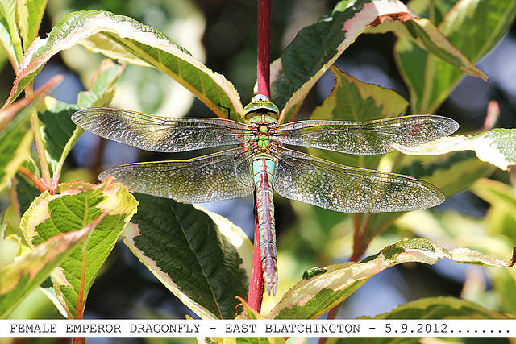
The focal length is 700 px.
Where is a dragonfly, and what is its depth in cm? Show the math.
Location: (268, 162)
Opposite edges: (72, 117), (443, 194)
Size in pixels = √((443 − 72)² + (194 − 117)²) = 379 px
Actual size ≈ 11.1 cm
Depth = focal length × actual size ÷ size in pixels = 700 × 11.1 ÷ 379 = 20.5 cm
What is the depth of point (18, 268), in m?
0.128
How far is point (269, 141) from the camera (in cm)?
21.6
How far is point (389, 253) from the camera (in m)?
0.157
